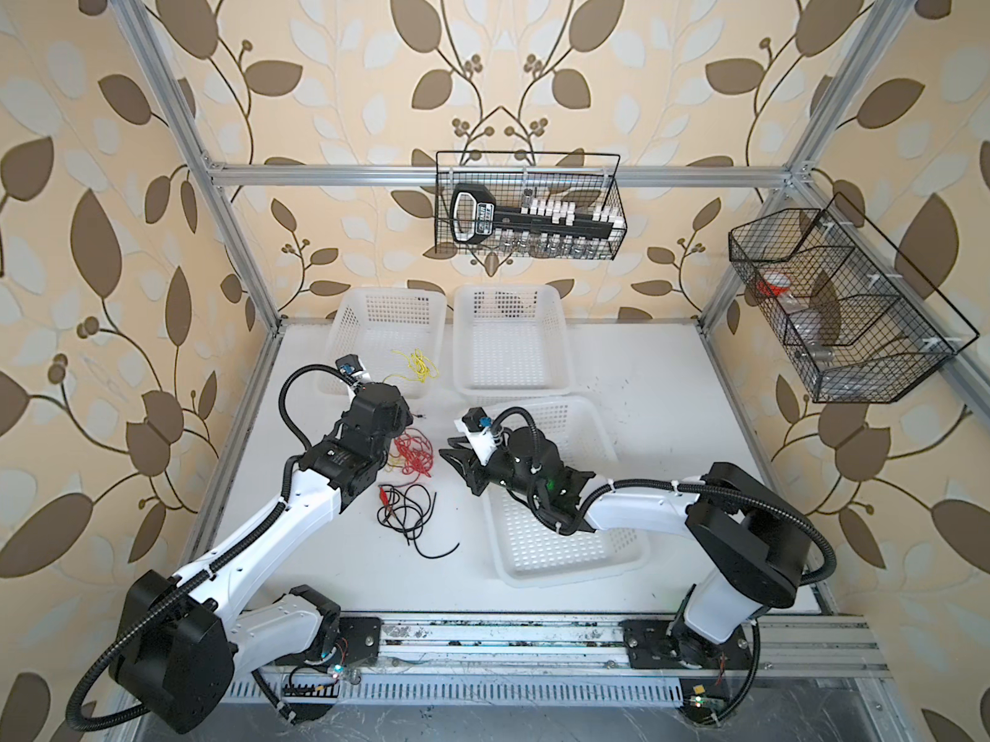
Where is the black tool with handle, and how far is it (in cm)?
(476, 217), 85.6 cm
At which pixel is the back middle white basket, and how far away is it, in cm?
(510, 342), 118.4 cm
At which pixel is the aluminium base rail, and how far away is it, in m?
(383, 657), 0.740 m
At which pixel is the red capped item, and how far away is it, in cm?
(774, 284), 81.8 cm
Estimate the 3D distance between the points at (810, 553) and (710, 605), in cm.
16.9
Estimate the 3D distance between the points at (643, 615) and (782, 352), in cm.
50.1
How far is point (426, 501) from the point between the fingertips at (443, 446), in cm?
13.7
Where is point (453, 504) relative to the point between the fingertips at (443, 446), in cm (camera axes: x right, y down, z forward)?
1.6, 12.8, 8.0
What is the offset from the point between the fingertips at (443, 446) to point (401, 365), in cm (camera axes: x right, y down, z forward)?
-7.8, -14.6, 1.8
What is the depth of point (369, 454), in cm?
60.5
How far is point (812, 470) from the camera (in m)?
0.893
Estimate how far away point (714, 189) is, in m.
0.965
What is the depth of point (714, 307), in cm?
118.7
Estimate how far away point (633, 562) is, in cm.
74.6
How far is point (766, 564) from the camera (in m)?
0.449
